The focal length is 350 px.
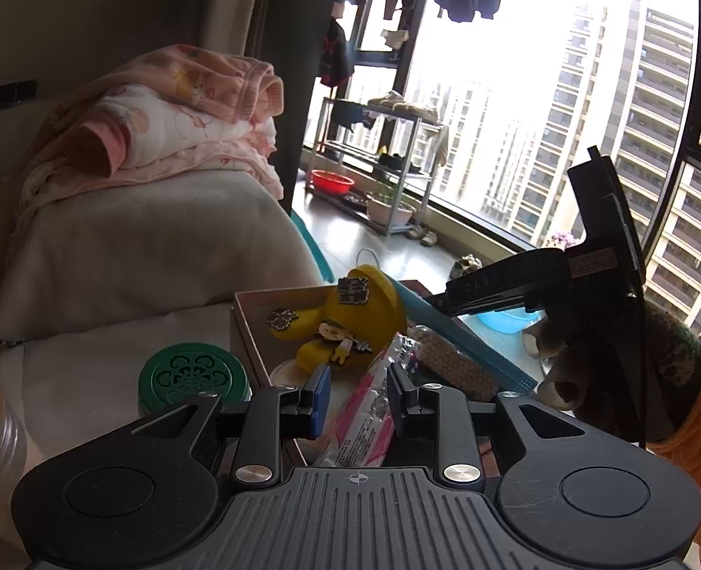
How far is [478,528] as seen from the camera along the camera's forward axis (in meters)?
0.04

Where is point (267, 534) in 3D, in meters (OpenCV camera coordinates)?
(-0.013, 0.040, 0.045)

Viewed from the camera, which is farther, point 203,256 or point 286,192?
point 286,192

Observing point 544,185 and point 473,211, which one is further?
point 473,211

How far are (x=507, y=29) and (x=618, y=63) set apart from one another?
0.76 m

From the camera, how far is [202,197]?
0.996 ft

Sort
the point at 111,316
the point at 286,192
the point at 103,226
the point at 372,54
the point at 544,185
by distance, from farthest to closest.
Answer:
the point at 372,54, the point at 544,185, the point at 286,192, the point at 111,316, the point at 103,226

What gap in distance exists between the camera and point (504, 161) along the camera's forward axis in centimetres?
198.9

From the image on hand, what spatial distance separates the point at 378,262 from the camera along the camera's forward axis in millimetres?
1852

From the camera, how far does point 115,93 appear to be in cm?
25.1

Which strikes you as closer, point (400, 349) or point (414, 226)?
point (400, 349)

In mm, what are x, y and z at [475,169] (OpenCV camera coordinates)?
(821, -763, 2149)

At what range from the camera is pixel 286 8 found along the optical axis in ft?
2.01

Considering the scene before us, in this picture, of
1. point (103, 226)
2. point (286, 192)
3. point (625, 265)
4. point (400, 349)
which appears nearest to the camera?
point (625, 265)

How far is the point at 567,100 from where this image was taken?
5.214ft

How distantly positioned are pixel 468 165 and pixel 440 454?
7.797ft

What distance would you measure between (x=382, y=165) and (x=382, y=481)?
2216mm

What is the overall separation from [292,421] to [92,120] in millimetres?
304

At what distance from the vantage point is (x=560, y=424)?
7.1cm

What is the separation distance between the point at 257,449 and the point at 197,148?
13.20 inches

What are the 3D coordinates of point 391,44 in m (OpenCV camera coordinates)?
(0.297, -1.802, 2.196)

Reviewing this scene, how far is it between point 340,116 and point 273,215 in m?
2.27

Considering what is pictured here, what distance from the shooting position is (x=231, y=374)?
192mm
